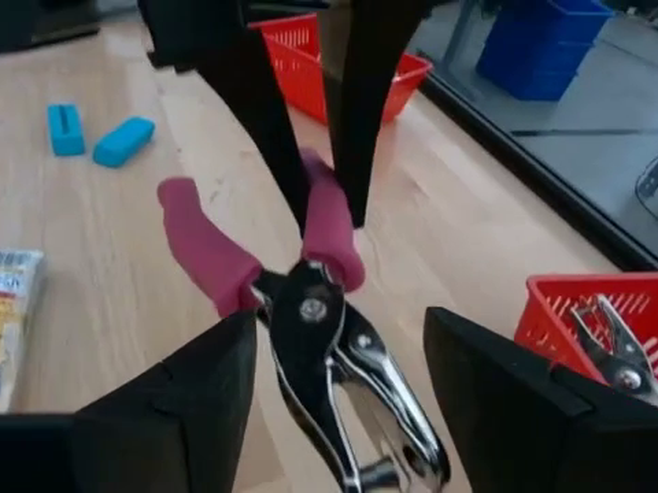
1. 310 mm — is the surface at 368,71 closer than that to the camera?
yes
2. Between the surface at 514,106 and the surface at 61,77, what's closest to the camera?
Closer: the surface at 61,77
3. Compare the depth of the surface at 603,344 and the surface at 198,234; which is closer to the camera?
The surface at 198,234 is nearer the lens.
4. Judge whether the surface at 187,229 lies more than 85 mm away from the camera.
yes
